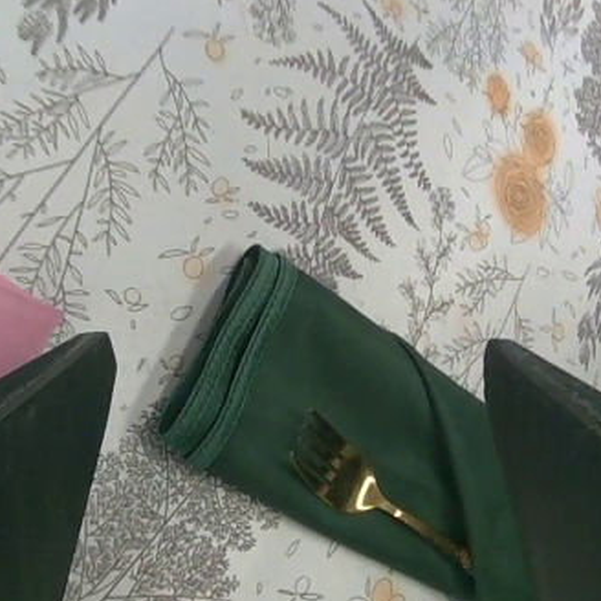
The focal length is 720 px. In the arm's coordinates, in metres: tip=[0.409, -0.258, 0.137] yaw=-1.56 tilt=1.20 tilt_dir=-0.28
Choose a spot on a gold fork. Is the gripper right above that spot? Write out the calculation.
Gold fork: at (330, 466)
Spot straight below the gripper: (100, 383)
Error right in the image ≈ 0.085 m
Error up in the image ≈ -0.028 m
Image right, in the arm's axes = (cos(yaw), sin(yaw)) = (cos(-1.56), sin(-1.56)) = (0.011, -1.000)
Image up, in the arm's axes = (-sin(yaw), cos(yaw)) = (1.000, 0.011)
Move = error right · image right + error up · image up = 0.085 · (0.011, -1.000) + (-0.028) · (1.000, 0.011) = (-0.027, -0.085) m
Target = tip + move = (0.409, -0.258) + (-0.027, -0.085) = (0.382, -0.343) m
Length of the move = √((-0.027)² + (-0.085)²) = 0.089 m
Lined up (within 0.02 m)? 0.089 ≥ 0.02, so no
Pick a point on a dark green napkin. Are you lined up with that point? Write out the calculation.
Dark green napkin: at (290, 350)
Spot straight below the gripper: (100, 383)
Error right in the image ≈ 0.062 m
Error up in the image ≈ 0.013 m
Image right, in the arm's axes = (cos(yaw), sin(yaw)) = (cos(-1.56), sin(-1.56)) = (0.011, -1.000)
Image up, in the arm's axes = (-sin(yaw), cos(yaw)) = (1.000, 0.011)
Move = error right · image right + error up · image up = 0.062 · (0.011, -1.000) + 0.013 · (1.000, 0.011) = (0.014, -0.062) m
Target = tip + move = (0.409, -0.258) + (0.014, -0.062) = (0.423, -0.320) m
Length of the move = √(0.014² + (-0.062)²) = 0.064 m
Lined up (within 0.02 m)? 0.064 ≥ 0.02, so no
